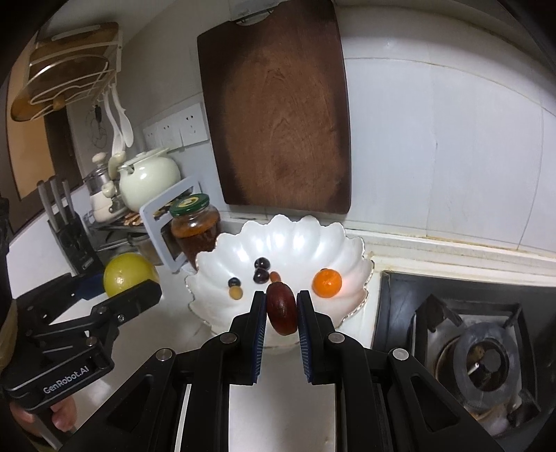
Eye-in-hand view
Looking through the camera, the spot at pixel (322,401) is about 7.7 in away.
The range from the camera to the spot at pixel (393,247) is 14.7 in.
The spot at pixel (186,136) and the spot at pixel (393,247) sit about 20.1 in from each other.
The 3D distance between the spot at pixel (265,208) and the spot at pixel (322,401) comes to 15.1 in.
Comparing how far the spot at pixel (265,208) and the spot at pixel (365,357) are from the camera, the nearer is the spot at pixel (365,357).
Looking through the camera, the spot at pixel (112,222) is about 17.1 in away.
